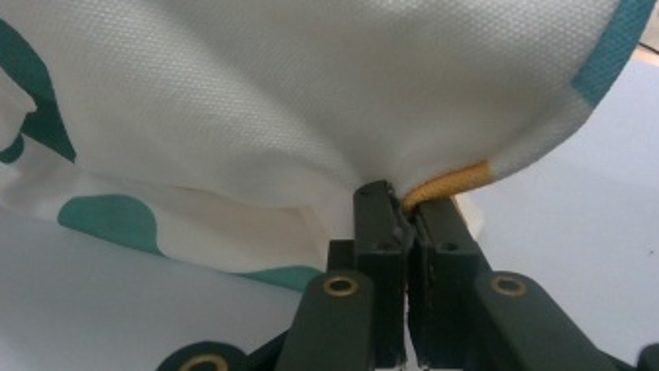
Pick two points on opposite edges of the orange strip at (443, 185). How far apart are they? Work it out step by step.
Real span ≈ 2.3 cm
Opposite edges: (402, 200), (491, 170)
Span in the image = √((491 − 402)² + (200 − 170)²) = 94 px
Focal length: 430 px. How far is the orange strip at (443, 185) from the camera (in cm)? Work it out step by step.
Distance = focal length × real span / span in the image = 430 × 2.3 / 94 = 10.5 cm
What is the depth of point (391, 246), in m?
0.082
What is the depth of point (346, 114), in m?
0.102
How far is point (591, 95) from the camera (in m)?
0.080
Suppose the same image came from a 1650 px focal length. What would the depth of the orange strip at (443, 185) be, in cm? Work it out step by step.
Distance = focal length × real span / span in the image = 1650 × 2.3 / 94 = 40.4 cm
